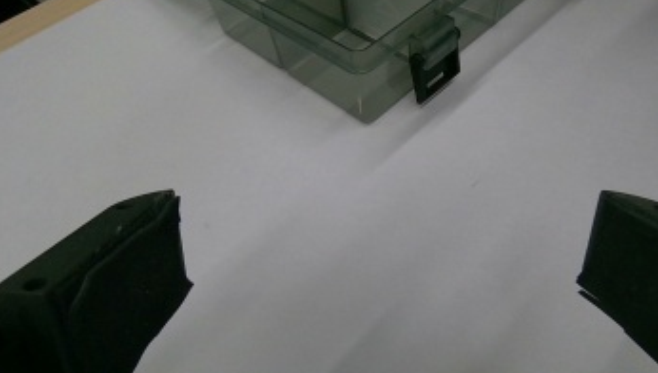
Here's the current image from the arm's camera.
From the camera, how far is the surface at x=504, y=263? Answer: The depth is 14 cm.
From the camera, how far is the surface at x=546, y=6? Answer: The depth is 22 cm.
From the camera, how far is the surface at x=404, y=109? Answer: The depth is 20 cm.
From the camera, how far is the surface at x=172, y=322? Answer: The depth is 15 cm.
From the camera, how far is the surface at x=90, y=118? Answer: The depth is 23 cm.
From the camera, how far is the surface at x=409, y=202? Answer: The depth is 16 cm.
